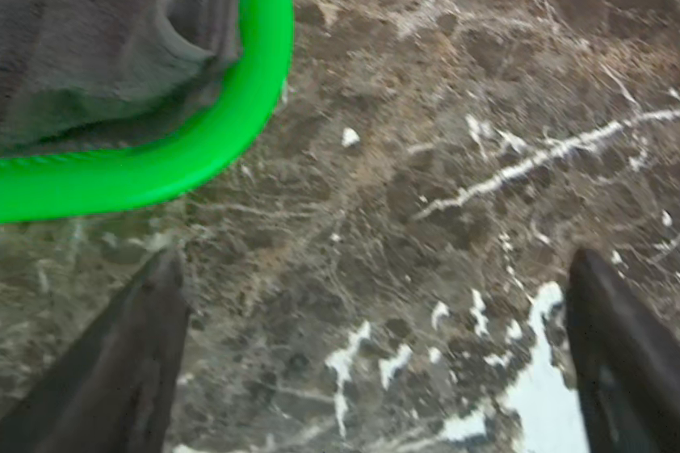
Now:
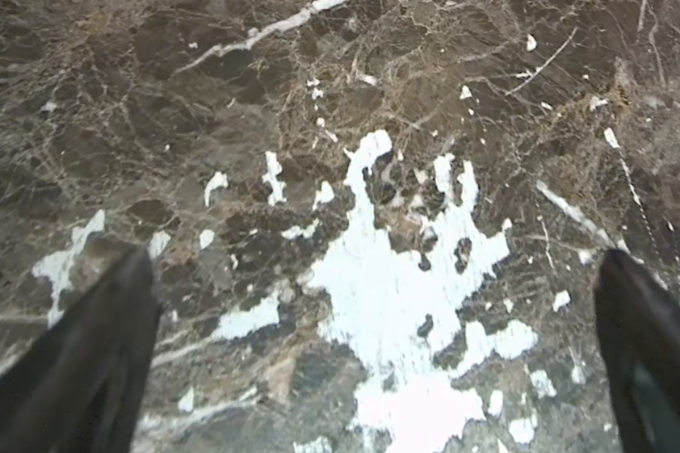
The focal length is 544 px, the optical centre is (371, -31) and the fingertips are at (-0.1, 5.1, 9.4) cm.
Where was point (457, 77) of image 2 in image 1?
[609, 243]
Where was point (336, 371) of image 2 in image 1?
out of view
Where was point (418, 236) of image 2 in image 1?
[584, 377]
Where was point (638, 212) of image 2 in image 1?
out of view
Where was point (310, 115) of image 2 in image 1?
[502, 263]
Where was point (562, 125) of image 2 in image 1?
out of view
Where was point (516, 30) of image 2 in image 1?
[654, 206]
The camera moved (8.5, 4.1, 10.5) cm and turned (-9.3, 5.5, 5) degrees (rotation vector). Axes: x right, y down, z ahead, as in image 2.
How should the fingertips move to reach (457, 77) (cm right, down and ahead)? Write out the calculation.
Match in image 1: (609, 243)
Lens distortion: small
Corrected for the turn = (609, 243) rotated by (9.3, -5.5, -5) degrees = (554, 115)
Disparity in x = 554 - 457 = 97 px
Pixels from centre = 554 - 371 = 183 px
Depth = (focal length × move right - pixels from centre × move ahead) / disparity = (544 × 8.5 - 183 × 10.5) / 97 = (4624 - 1921.5) / 97 = 2702.5 / 97 = 27.9 cm
Right of the camera ≈ 4.4 cm
Down from the camera ≈ 5.1 cm
From the fingertips = (right, down, depth) - fingertips = (4.4, 5.1, 27.9) - (-0.1, 5.1, 9.4) = (4.5, 0.0, 18.5) cm
Between the fingers? no
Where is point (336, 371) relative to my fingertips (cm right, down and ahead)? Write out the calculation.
Match in image 1: out of view, so can't triangulate
Depth by eye ≈ 22.2 cm
Right of the camera ≈ -1.4 cm
Down from the camera ≈ 15.4 cm
From the fingertips = (right, down, depth) - fingertips = (-1.4, 15.4, 22.2) - (-0.1, 5.1, 9.4) = (-1.3, 10.3, 12.8) cm
Between the fingers? no
